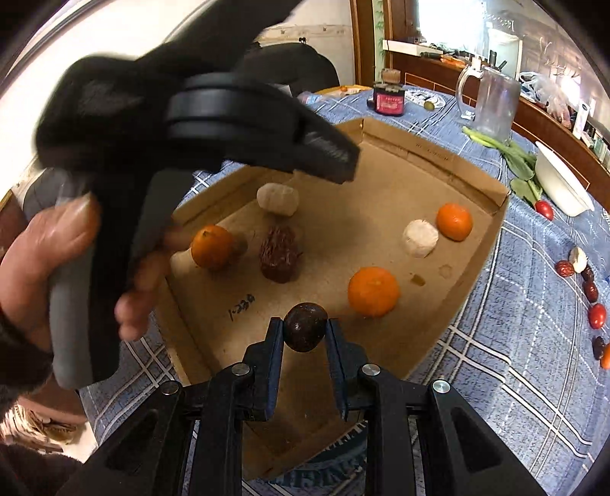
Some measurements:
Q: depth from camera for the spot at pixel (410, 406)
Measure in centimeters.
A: 6.2 cm
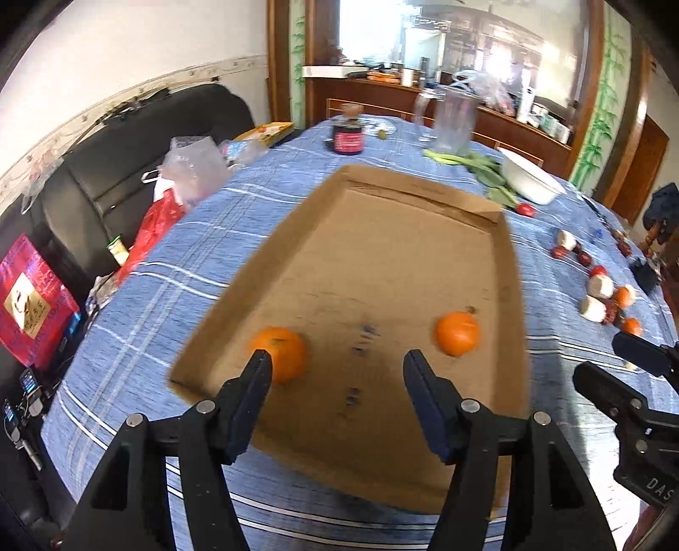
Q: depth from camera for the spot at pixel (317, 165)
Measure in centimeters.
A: 35.5 cm
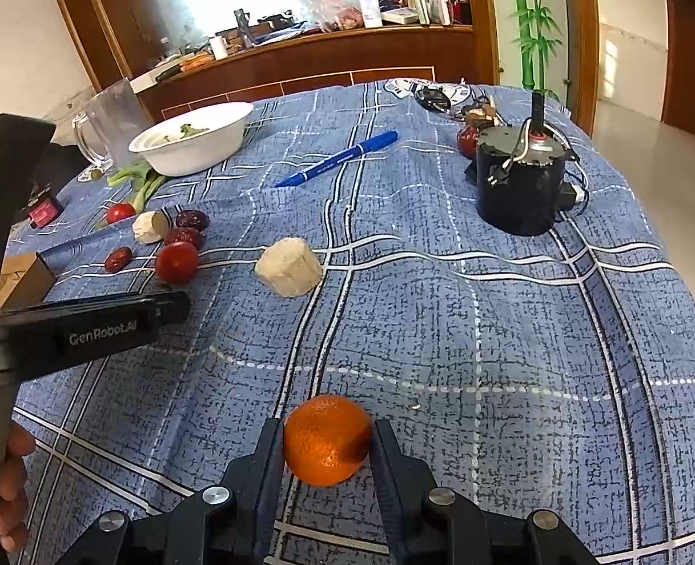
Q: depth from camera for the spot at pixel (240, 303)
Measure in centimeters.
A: 19.5 cm
